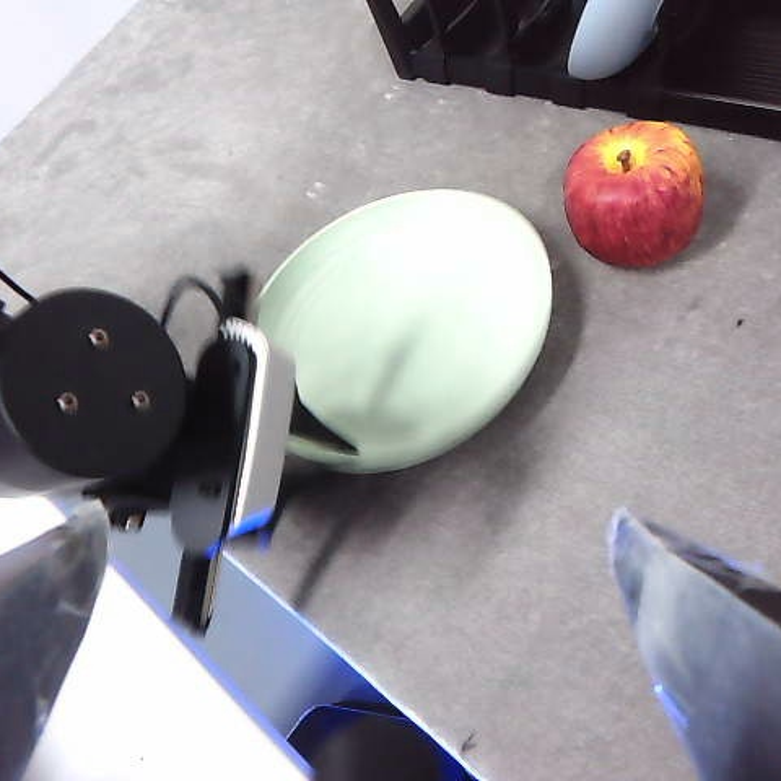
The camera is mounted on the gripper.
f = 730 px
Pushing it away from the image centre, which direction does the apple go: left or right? Right.
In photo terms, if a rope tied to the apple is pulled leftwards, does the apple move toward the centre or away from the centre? Toward the centre.
